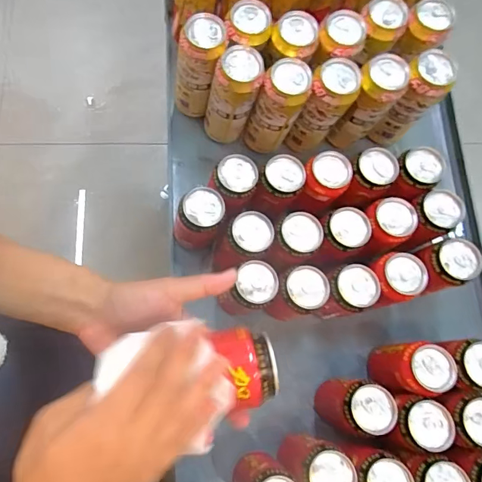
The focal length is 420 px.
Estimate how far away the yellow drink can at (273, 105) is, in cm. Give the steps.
Edge pixels: (297, 58), (261, 153)
Actual size ≈ 14.6 cm
Size in pixels = √((297 − 261)² + (153 − 58)²) = 102 px
Depth = focal length × actual size / size in pixels = 420 × 14.6 / 102 = 60.1 cm
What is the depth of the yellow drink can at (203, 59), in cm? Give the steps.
Edge pixels: (213, 14), (181, 113)
Actual size ≈ 15.2 cm
Size in pixels = √((213 − 181)² + (113 − 14)²) = 104 px
Depth = focal length × actual size / size in pixels = 420 × 15.2 / 104 = 61.4 cm
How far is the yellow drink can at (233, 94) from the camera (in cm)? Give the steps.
Edge pixels: (246, 46), (221, 143)
Actual size ≈ 14.7 cm
Size in pixels = √((246 − 221)² + (143 − 46)²) = 100 px
Depth = focal length × actual size / size in pixels = 420 × 14.7 / 100 = 61.7 cm
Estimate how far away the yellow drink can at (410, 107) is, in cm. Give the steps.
Edge pixels: (441, 50), (385, 145)
Actual size ≈ 16.3 cm
Size in pixels = √((441 − 385)² + (145 − 50)²) = 110 px
Depth = focal length × actual size / size in pixels = 420 × 16.3 / 110 = 62.2 cm
